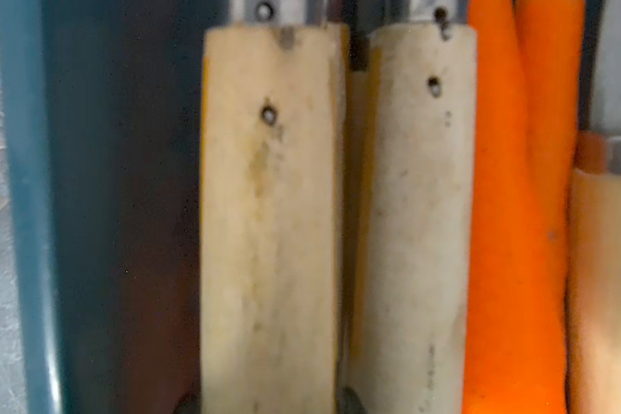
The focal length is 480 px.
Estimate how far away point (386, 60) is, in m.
0.091
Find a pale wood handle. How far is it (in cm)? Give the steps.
Pixel: (272, 71)
Opposite edges: (201, 296), (337, 300)
Size in the image = sqrt((337 - 201)^2 + (300 - 296)^2) = 136 px
Real size: about 2.1 cm
Distance from the camera = focal length * real size / size in the image = 480 * 2.1 / 136 = 7.4 cm
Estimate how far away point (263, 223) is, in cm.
6.8
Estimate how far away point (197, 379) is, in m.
0.120
